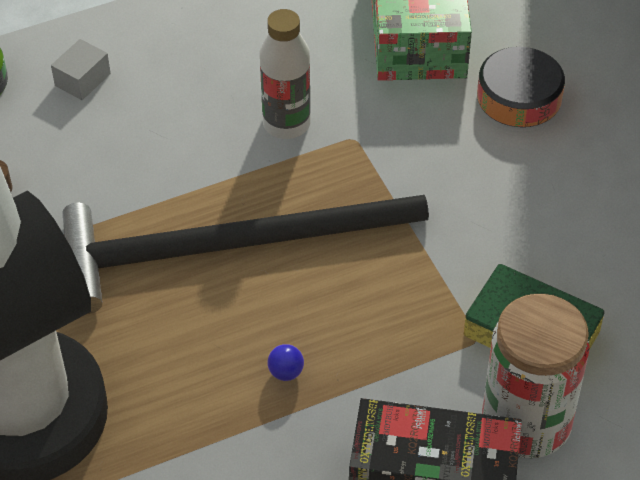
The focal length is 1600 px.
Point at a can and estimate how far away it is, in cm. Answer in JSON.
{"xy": [520, 86], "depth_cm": 157.0}
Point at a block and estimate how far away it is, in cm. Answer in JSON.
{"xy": [80, 69], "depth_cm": 159.4}
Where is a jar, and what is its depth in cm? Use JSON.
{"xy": [537, 370], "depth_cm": 124.6}
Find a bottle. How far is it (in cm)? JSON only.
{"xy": [285, 77], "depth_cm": 150.7}
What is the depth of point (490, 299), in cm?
141.3
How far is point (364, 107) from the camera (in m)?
1.601
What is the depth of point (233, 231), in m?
1.472
